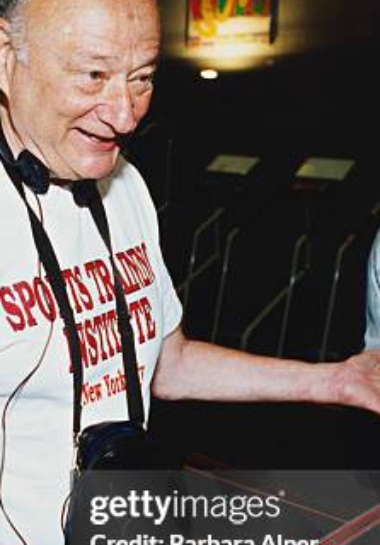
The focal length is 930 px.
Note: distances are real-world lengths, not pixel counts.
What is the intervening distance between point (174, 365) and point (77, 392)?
0.46 m

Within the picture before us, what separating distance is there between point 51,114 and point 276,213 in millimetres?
5676

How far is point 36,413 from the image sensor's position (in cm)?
133

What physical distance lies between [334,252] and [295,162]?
3.73 ft

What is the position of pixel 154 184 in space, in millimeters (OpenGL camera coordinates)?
(-298, 720, -7763)

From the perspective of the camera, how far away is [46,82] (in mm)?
1326

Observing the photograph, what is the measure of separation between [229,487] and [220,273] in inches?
218

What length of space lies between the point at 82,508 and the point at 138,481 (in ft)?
0.31

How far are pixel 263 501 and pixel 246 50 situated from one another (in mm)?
6485

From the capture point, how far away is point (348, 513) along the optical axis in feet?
6.05

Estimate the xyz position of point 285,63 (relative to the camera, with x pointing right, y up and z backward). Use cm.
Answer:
(75, 165, -764)

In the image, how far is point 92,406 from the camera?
140cm

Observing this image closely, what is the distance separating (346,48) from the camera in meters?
7.25

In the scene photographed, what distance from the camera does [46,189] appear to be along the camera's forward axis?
4.57 ft

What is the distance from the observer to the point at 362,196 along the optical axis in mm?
6363

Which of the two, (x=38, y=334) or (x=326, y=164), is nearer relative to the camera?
(x=38, y=334)

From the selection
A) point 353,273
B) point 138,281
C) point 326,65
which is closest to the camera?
point 138,281

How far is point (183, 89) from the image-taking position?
823cm

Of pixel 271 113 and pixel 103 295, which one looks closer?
pixel 103 295

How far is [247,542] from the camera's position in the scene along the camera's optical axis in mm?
1821

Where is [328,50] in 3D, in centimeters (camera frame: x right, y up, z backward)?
(105, 169, -736)

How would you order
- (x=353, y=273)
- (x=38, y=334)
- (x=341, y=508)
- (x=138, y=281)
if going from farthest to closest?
(x=353, y=273)
(x=341, y=508)
(x=138, y=281)
(x=38, y=334)

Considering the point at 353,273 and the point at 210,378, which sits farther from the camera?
the point at 353,273
